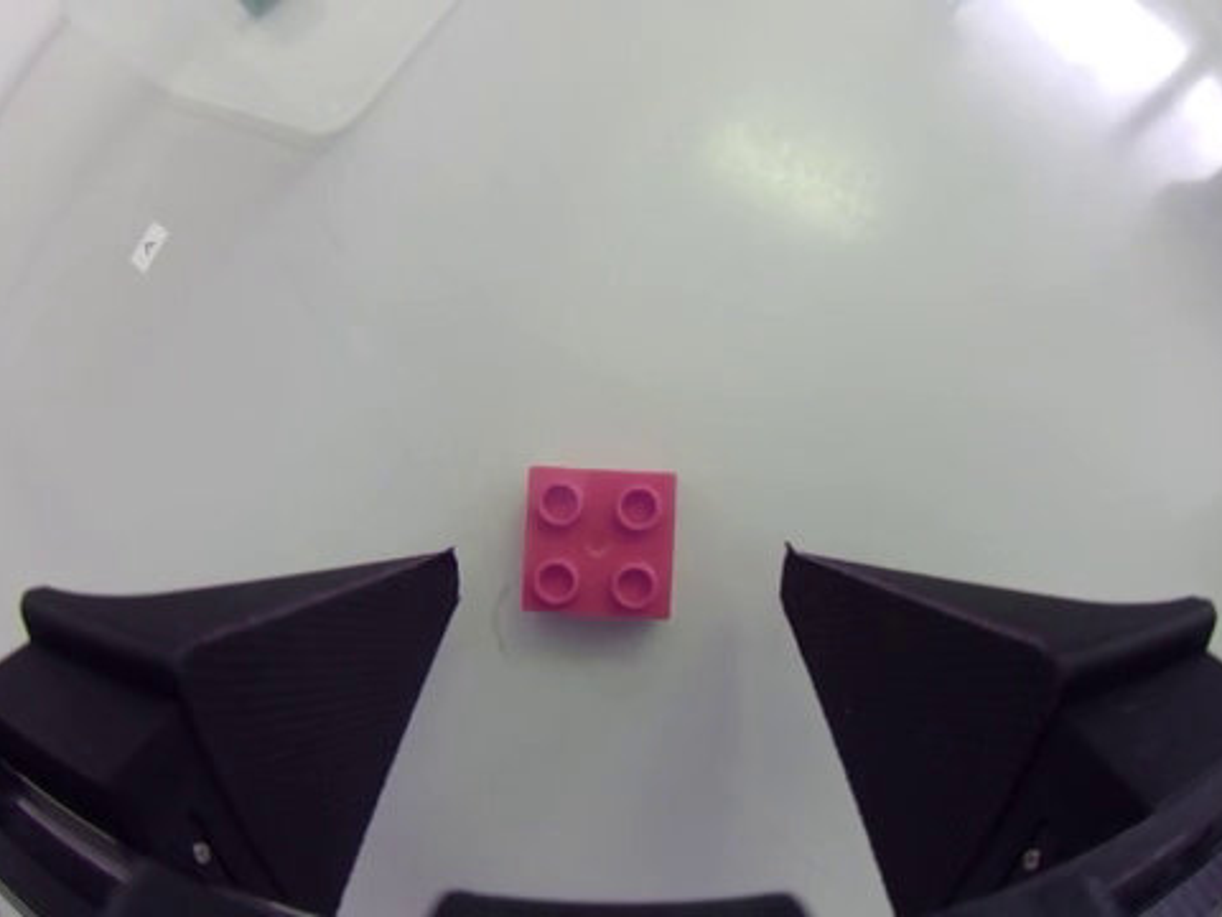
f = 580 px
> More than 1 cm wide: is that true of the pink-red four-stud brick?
Yes
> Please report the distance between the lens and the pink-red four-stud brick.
About 11.9 cm
